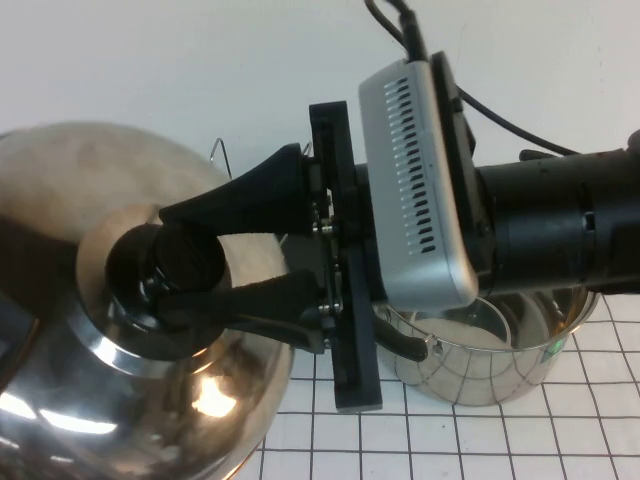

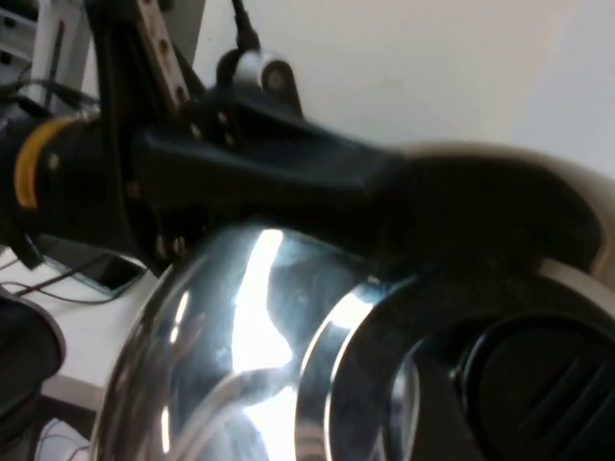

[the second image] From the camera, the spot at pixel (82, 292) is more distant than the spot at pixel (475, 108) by 0.11 metres.
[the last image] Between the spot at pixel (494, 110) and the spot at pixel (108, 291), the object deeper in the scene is the spot at pixel (108, 291).
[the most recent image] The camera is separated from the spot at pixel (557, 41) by 0.54 metres.
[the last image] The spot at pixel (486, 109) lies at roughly 0.58 metres from the camera.
